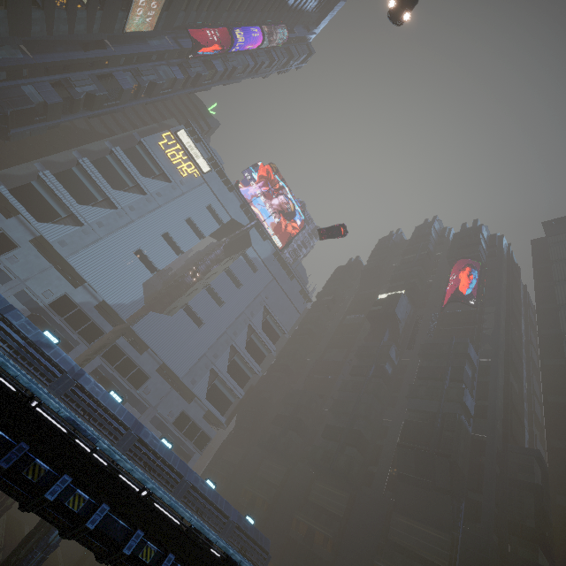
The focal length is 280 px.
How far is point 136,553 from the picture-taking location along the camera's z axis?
796cm

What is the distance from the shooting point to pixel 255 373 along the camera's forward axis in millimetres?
59750

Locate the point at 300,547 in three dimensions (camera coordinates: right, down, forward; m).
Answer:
(2.09, 32.17, 34.38)

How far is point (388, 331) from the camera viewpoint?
178 ft

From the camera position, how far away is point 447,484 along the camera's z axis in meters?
30.2

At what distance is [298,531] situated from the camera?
3625cm

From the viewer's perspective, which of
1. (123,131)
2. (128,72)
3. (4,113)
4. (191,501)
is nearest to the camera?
(191,501)

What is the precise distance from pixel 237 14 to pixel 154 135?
3252 cm

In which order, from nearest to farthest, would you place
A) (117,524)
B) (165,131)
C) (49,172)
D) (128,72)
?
(117,524) → (49,172) → (128,72) → (165,131)

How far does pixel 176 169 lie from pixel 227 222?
49.0 feet

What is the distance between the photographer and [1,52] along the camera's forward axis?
114 ft

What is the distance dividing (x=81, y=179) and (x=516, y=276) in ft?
274

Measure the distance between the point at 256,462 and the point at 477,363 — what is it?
39.8 m

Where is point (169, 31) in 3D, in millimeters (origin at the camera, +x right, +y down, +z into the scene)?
(-20568, -45537, 51219)

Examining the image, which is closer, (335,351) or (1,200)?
(1,200)

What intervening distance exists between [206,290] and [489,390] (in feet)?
157

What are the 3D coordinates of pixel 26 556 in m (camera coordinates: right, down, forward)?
(-14.94, 15.97, 16.52)

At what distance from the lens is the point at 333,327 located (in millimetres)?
72875

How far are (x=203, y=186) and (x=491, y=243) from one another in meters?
63.7

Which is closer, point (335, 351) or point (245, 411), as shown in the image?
point (245, 411)

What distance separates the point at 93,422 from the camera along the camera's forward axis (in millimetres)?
19359

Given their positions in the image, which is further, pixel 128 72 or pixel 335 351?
pixel 335 351

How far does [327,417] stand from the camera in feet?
164
